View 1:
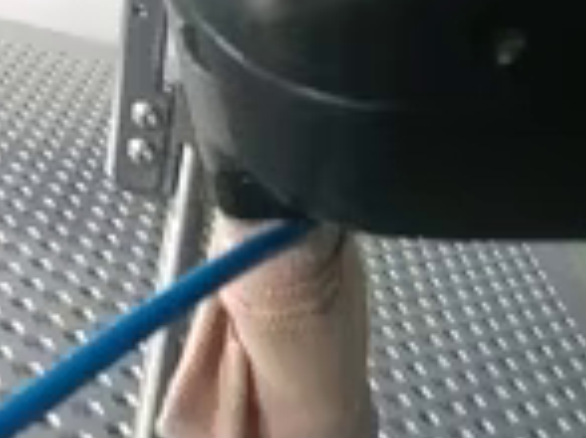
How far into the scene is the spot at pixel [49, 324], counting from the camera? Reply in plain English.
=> The camera is 16.9 inches from the spot at pixel [49, 324].
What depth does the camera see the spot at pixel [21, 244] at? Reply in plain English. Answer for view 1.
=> 19.3 inches from the camera.
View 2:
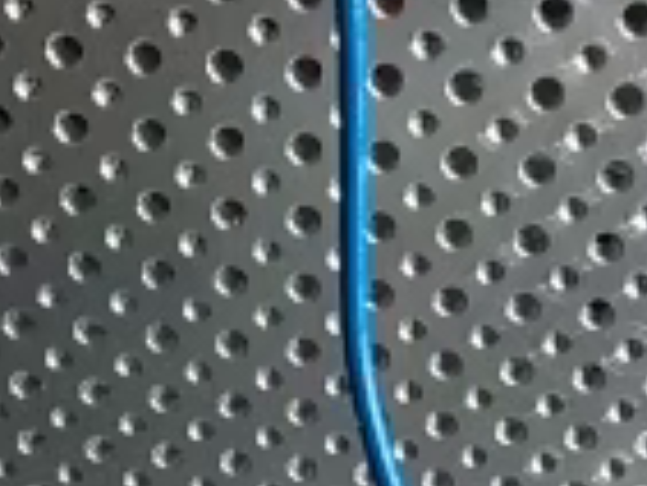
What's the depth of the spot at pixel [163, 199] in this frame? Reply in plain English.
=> About 14.8 inches from the camera.
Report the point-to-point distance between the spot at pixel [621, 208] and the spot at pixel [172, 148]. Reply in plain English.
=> approx 4.6 inches
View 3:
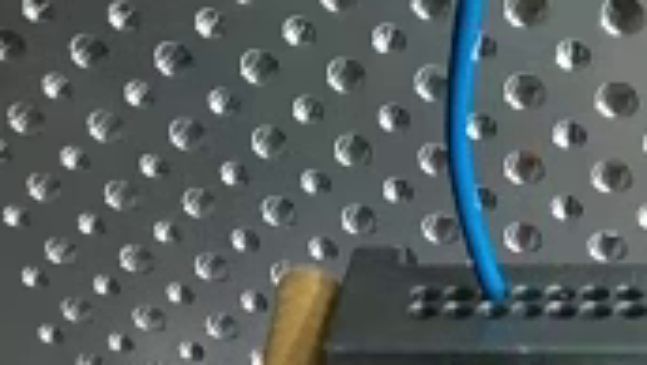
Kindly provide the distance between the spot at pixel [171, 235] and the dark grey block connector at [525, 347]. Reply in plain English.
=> The distance is about 7.7 inches.
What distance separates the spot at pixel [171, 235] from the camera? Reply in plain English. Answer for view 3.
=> It's 11.7 inches away.
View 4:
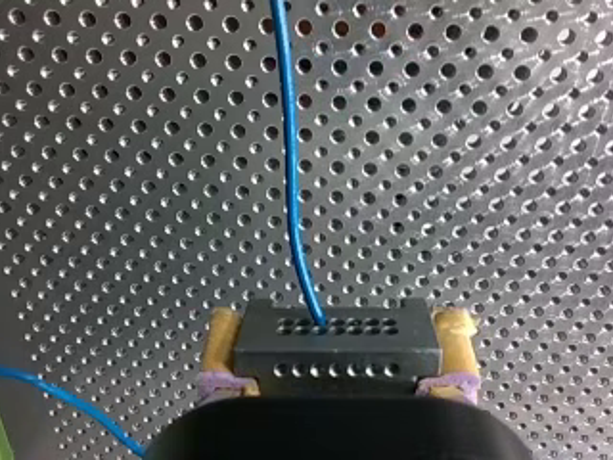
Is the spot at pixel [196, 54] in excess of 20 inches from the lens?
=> No
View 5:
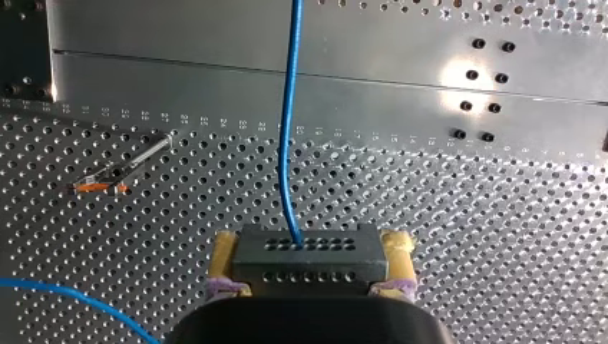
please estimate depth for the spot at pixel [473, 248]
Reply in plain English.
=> Approximately 19.5 inches.
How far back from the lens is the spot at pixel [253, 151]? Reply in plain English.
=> The spot at pixel [253, 151] sits about 18.0 inches away.
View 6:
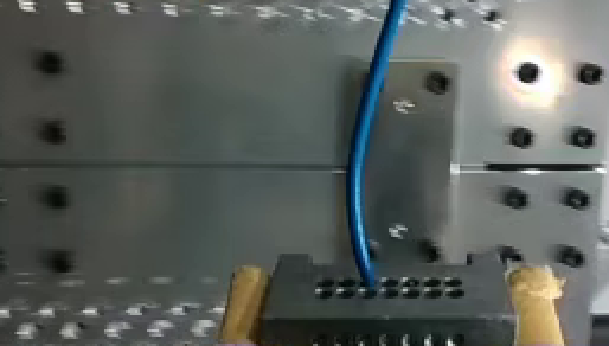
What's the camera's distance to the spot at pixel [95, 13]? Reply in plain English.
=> Maybe 12.7 inches.
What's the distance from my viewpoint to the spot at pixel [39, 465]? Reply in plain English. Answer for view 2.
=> Roughly 16.3 inches from the viewpoint.
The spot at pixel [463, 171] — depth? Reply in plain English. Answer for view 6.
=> Depth: 13.1 inches.
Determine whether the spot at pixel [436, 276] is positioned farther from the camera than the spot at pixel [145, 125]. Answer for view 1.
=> Yes
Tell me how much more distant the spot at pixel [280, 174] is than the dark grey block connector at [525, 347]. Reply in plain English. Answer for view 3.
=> Close to 6.4 inches.
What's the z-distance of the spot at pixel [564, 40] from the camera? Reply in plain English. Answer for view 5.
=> Around 16.8 inches.
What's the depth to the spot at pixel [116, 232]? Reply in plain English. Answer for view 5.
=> 19.0 inches from the camera.
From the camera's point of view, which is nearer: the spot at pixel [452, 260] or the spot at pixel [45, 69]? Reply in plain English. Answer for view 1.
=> I'd say the spot at pixel [452, 260].
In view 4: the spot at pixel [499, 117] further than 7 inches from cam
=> Yes
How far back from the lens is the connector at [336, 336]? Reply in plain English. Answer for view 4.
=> Its depth is about 4.5 inches.
